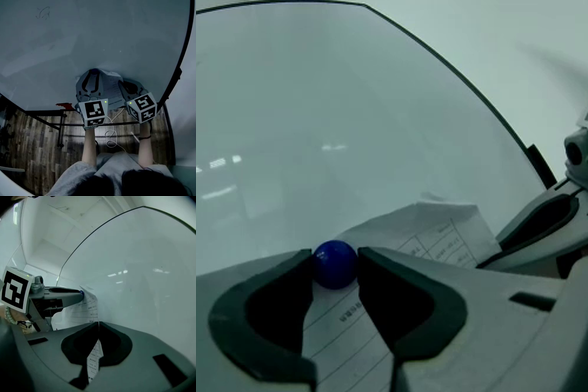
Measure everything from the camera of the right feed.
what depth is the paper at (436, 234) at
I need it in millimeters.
152 millimeters.
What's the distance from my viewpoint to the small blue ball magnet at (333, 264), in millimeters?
103 millimeters.
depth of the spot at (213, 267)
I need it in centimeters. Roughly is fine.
7 centimeters.
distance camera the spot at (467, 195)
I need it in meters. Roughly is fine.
0.19 meters.
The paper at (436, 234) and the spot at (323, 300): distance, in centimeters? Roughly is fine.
10 centimeters.
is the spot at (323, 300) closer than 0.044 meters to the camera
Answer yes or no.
No.
